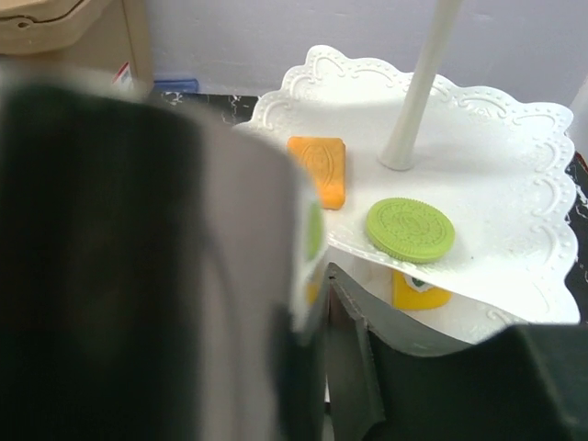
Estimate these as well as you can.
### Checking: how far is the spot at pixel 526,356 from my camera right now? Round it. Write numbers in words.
three centimetres

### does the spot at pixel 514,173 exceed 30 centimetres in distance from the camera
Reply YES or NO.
NO

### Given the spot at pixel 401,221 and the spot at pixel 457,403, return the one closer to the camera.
the spot at pixel 457,403

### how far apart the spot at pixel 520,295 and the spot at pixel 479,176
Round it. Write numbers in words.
nine centimetres

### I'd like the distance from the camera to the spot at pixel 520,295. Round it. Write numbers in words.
nineteen centimetres

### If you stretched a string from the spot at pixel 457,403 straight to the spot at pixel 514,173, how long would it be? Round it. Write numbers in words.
twenty-five centimetres

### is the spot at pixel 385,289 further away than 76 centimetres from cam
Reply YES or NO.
NO

